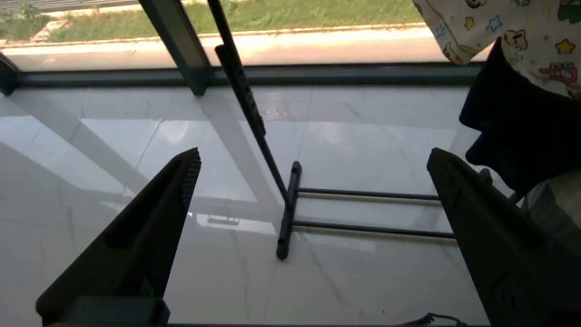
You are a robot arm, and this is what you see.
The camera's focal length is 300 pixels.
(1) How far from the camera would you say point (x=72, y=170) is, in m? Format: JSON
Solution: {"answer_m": 1.257}
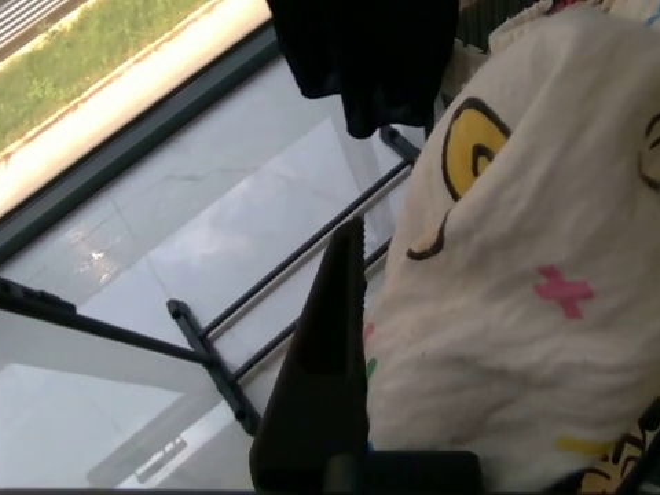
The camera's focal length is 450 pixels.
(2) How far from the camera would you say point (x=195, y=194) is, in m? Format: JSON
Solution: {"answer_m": 1.065}
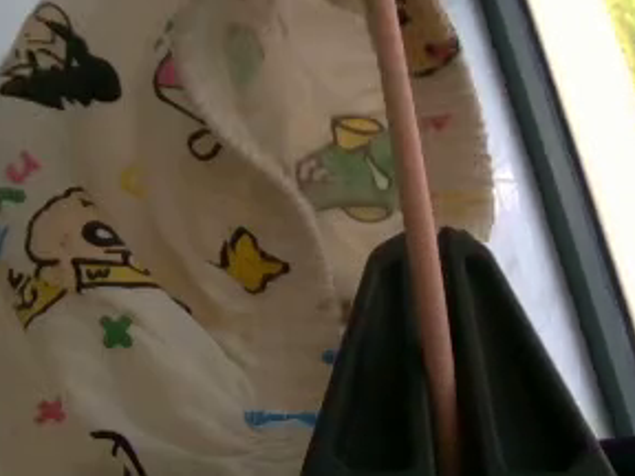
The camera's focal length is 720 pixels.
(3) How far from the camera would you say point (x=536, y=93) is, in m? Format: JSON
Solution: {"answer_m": 1.217}
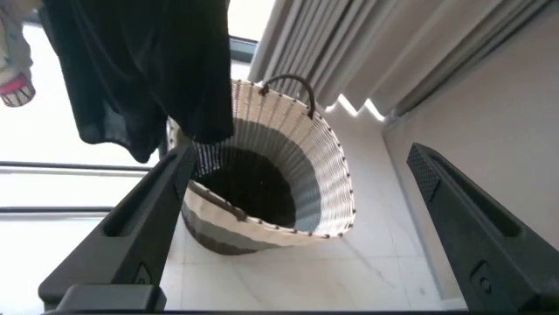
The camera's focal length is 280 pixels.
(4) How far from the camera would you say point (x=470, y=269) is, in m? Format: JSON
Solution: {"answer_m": 0.133}
